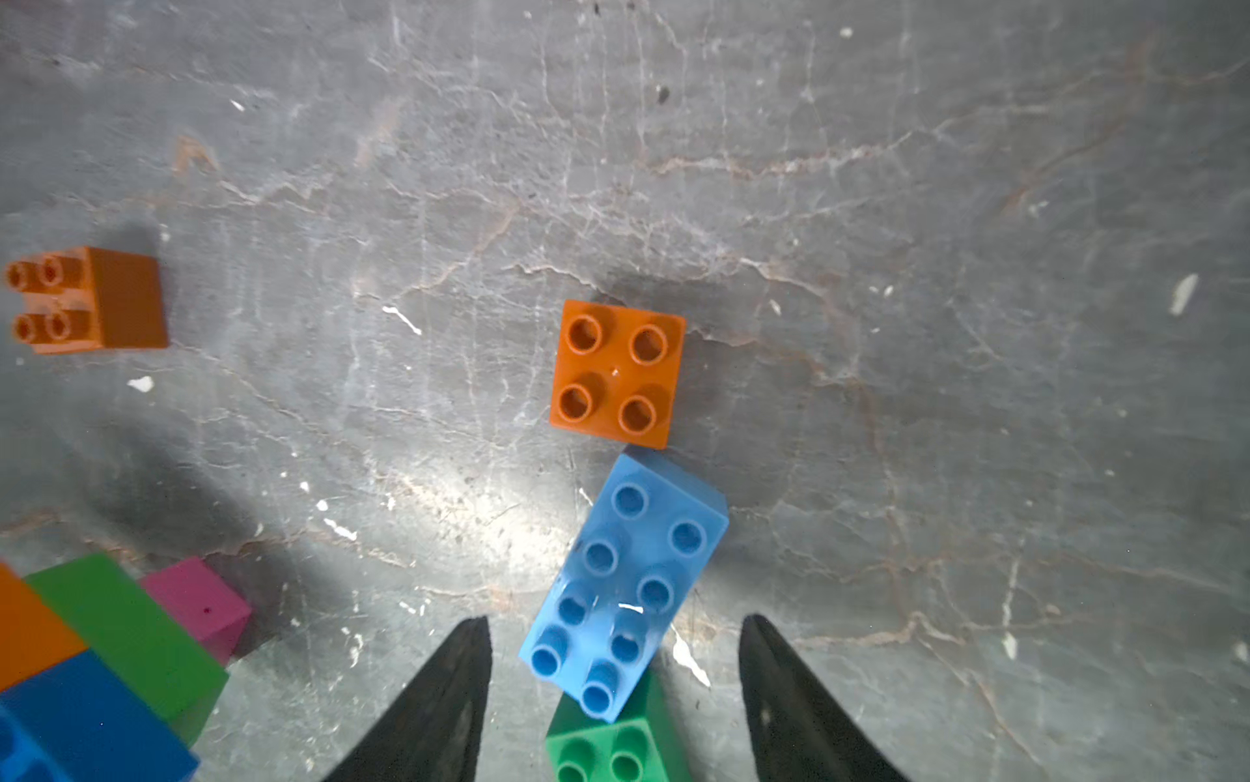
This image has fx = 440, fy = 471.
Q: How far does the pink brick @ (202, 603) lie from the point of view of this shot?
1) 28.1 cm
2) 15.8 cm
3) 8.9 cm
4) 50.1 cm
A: 2) 15.8 cm
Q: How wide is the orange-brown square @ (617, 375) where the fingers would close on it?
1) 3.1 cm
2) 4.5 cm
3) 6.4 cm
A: 1) 3.1 cm
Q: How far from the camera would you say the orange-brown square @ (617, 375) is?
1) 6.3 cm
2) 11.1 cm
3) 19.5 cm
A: 2) 11.1 cm
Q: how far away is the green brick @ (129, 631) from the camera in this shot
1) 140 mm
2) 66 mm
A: 1) 140 mm
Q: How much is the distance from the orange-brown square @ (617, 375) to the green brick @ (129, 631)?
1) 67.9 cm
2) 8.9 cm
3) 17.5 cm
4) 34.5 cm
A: 3) 17.5 cm
